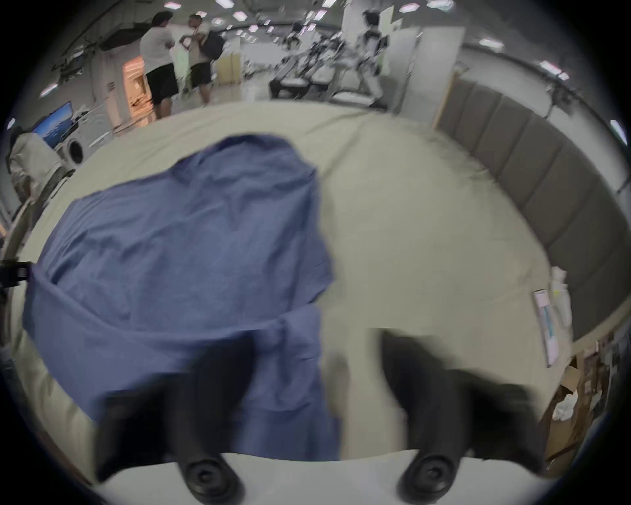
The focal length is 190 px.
How far is the spot at x=378, y=223 from where the picture was taken (inches)?
8.4

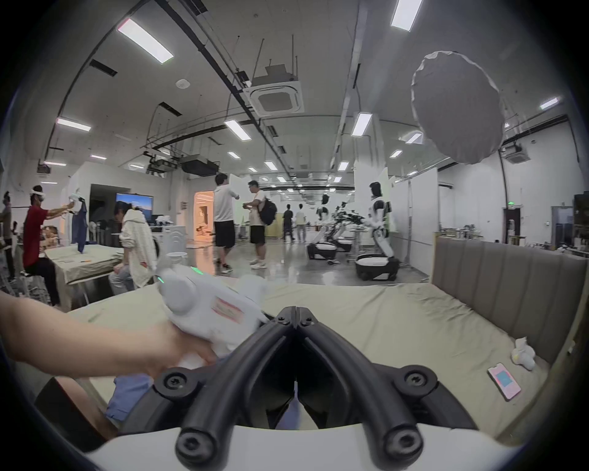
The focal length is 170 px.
How far is the spot at x=159, y=239 from where the picture was taken (inches)?
88.6

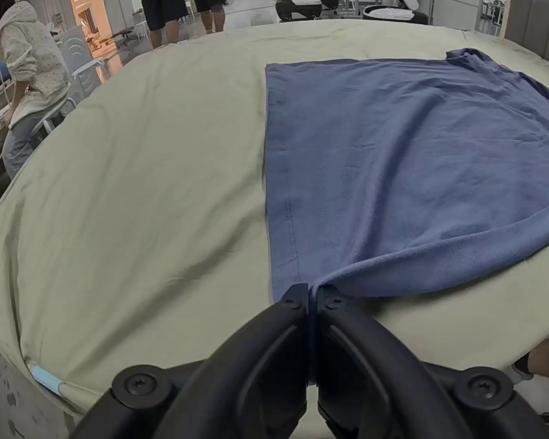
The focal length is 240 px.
How far is the spot at x=128, y=92 from where the picture was taken (inches)?
19.5

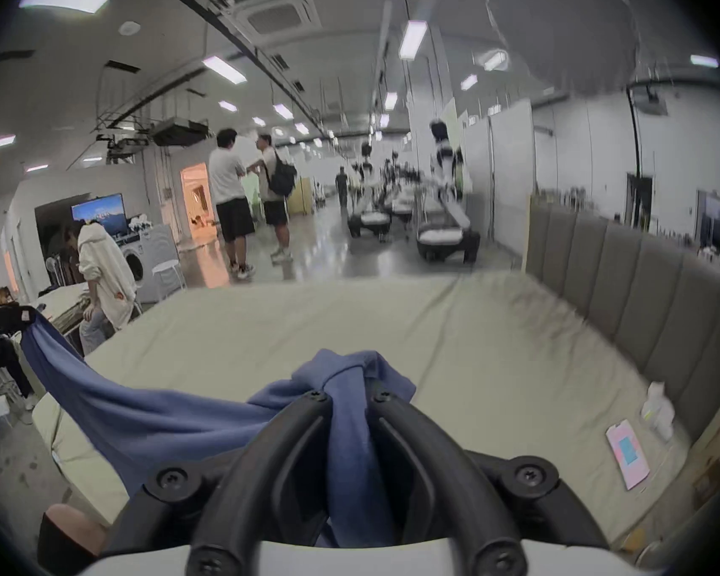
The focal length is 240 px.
How far is the spot at x=440, y=337 from where the picture was taken (inches)?
26.7

